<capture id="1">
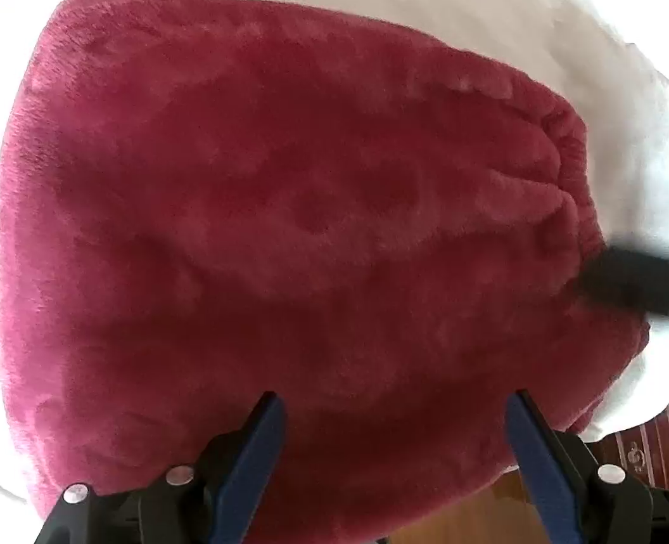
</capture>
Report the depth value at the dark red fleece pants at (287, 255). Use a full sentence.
The dark red fleece pants at (287, 255) sit 13.4 cm from the camera.

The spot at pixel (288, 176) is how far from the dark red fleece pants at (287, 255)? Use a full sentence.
The 3D distance between the dark red fleece pants at (287, 255) and the spot at pixel (288, 176) comes to 2.7 cm.

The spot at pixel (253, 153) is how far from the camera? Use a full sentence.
The spot at pixel (253, 153) has a depth from the camera of 13.0 cm.

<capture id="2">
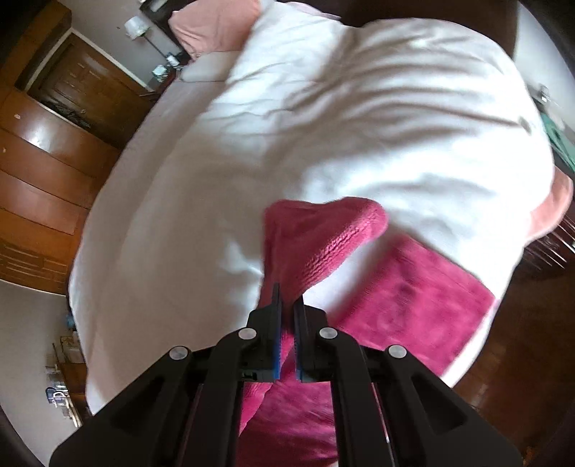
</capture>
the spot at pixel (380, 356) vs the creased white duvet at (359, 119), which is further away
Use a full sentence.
Of the spot at pixel (380, 356) and the creased white duvet at (359, 119), the more distant from the viewpoint is the creased white duvet at (359, 119).

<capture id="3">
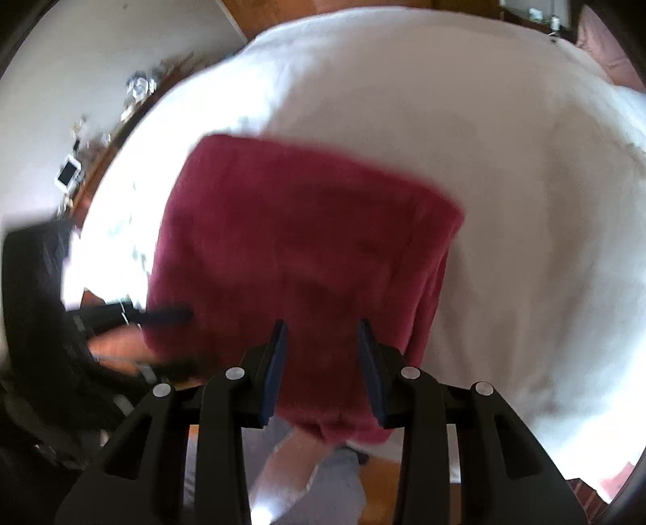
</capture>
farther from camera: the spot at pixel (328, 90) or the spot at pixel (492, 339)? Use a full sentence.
When the spot at pixel (328, 90) and the spot at pixel (492, 339) are compared by camera distance, the farther is the spot at pixel (328, 90).

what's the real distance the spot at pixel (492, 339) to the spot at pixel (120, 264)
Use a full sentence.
Going straight from the spot at pixel (492, 339) to the spot at pixel (120, 264) covers 77.2 cm.

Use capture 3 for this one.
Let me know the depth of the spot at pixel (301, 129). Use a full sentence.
The camera is separated from the spot at pixel (301, 129) by 36.1 cm.

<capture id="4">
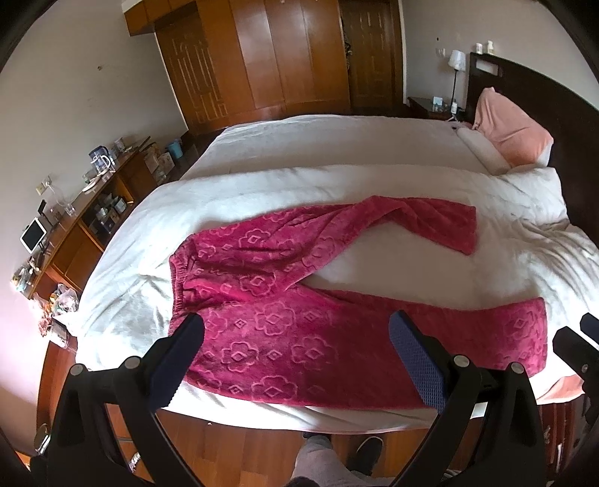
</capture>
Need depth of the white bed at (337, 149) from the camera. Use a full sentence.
The z-distance from the camera to the white bed at (337, 149) is 119.5 cm.

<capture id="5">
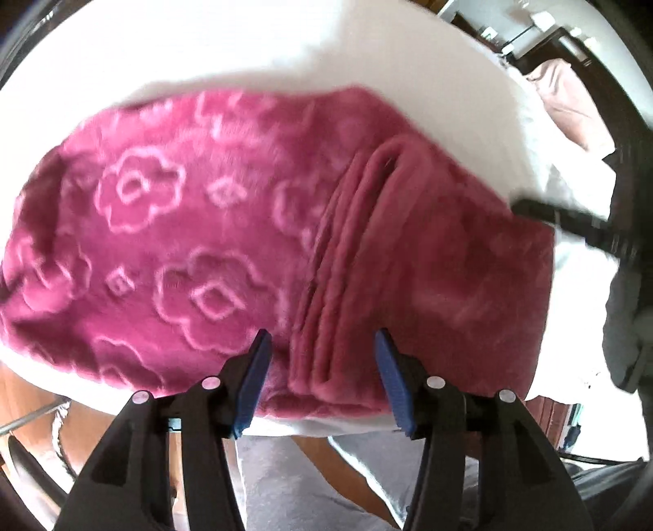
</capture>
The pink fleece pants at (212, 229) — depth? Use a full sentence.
In this image, the depth of the pink fleece pants at (212, 229) is roughly 16.8 cm.

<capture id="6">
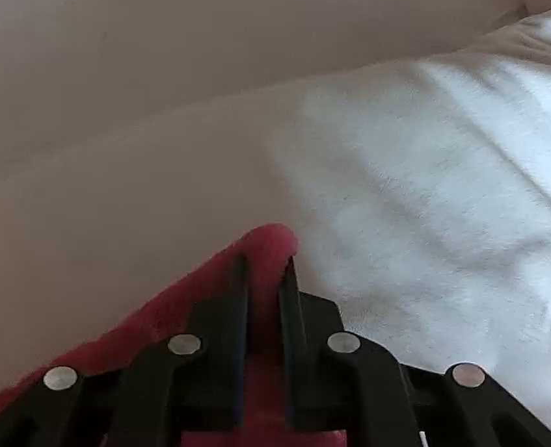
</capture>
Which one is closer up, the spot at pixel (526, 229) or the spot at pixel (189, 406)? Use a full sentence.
Looking at the spot at pixel (526, 229) and the spot at pixel (189, 406), the camera sits closer to the spot at pixel (189, 406).

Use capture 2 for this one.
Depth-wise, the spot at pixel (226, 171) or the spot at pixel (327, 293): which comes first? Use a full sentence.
The spot at pixel (226, 171) and the spot at pixel (327, 293) differ in depth, and the closer of them is the spot at pixel (327, 293).

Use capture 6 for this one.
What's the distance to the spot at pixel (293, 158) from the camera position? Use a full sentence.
The estimated depth of the spot at pixel (293, 158) from the camera is 21.1 cm.

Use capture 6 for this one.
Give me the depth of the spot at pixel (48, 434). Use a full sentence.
The scene depth at the spot at pixel (48, 434) is 5.6 cm.

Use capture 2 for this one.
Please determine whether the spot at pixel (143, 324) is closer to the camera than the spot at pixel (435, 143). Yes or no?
No

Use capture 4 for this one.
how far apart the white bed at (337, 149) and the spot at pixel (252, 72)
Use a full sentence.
Measured point to point, the white bed at (337, 149) and the spot at pixel (252, 72) are 254.3 cm apart.

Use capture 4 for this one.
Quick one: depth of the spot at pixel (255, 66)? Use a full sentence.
Relative to the camera, the spot at pixel (255, 66) sits at a depth of 247.8 cm.

